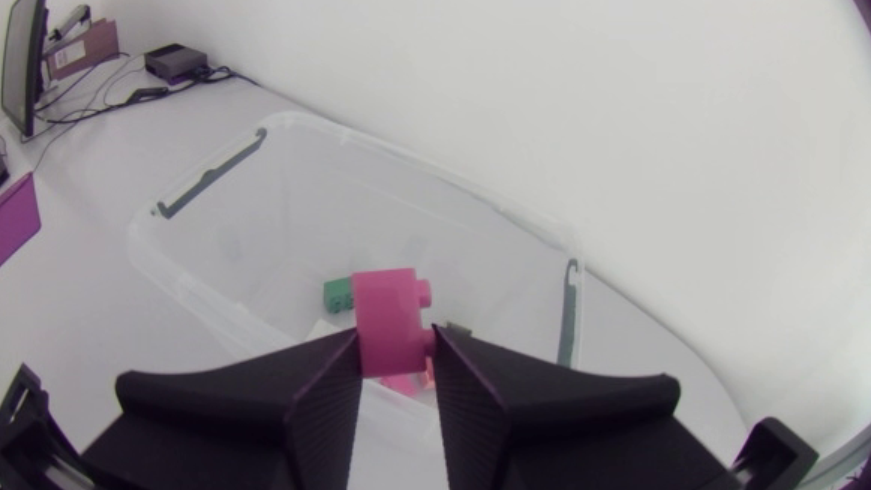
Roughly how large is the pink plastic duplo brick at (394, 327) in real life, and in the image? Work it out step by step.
True span: about 3.1 cm
Opposite edges: (389, 270), (400, 377)
Span in the image = sqrt((400 - 389)^2 + (377 - 270)^2) = 108 px
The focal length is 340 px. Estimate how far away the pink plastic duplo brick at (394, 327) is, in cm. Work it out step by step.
Depth = focal length * true span / span in the image = 340 * 3.1 / 108 = 9.8 cm
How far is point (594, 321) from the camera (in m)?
0.417
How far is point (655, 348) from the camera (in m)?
0.404
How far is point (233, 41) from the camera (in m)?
0.646
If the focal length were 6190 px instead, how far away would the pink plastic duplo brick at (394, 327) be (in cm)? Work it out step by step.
Depth = focal length * true span / span in the image = 6190 * 3.1 / 108 = 177.7 cm
